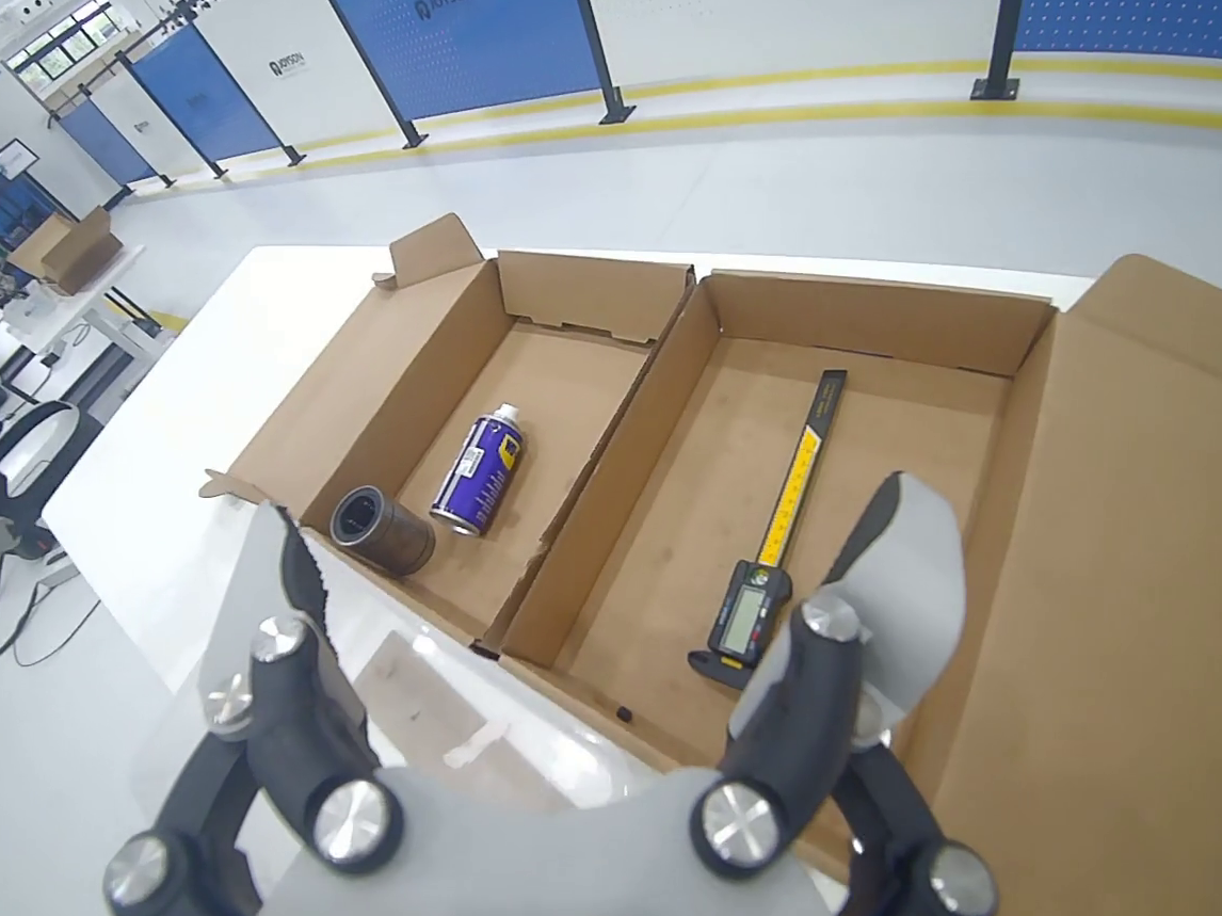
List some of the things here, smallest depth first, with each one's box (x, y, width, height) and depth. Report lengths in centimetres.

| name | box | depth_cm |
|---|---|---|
| black digital caliper | [688, 370, 159, 321] | 29.6 |
| purple spray can | [430, 403, 95, 132] | 39.7 |
| dark gray cylinder | [329, 486, 106, 91] | 41.6 |
| open cardboard box | [204, 215, 489, 435] | 48.7 |
| open cardboard box | [9, 208, 113, 87] | 197.4 |

